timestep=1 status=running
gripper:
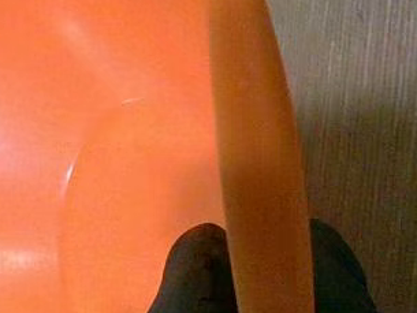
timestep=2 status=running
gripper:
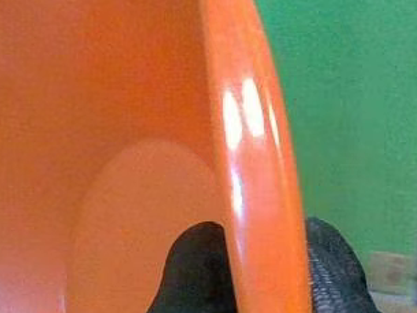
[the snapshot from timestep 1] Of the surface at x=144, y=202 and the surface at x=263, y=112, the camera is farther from the surface at x=144, y=202.
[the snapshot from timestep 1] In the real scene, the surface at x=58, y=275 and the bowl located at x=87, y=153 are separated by five centimetres, point to point.
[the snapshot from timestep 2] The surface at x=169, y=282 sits seven centimetres from the camera.
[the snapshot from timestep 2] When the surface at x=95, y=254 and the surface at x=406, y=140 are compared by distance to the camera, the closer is the surface at x=95, y=254.
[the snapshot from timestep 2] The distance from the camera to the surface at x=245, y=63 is six centimetres.
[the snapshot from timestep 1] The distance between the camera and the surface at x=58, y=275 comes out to nineteen centimetres.
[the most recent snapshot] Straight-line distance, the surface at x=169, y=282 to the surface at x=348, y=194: twenty-three centimetres.
